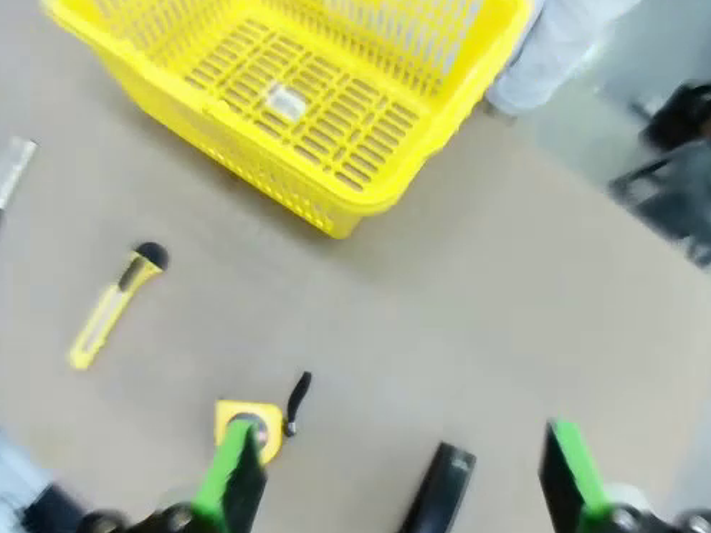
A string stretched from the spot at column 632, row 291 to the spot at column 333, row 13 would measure 45.8 cm.
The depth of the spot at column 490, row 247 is 53.2 cm.
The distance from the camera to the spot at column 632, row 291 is 53.7 cm.
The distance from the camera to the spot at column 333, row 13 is 52.0 cm.
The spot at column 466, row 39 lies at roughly 45.1 cm from the camera.
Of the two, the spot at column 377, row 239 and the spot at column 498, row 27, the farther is the spot at column 377, row 239.
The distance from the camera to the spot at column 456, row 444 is 47.8 cm.
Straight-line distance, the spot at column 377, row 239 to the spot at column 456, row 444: 21.8 cm.
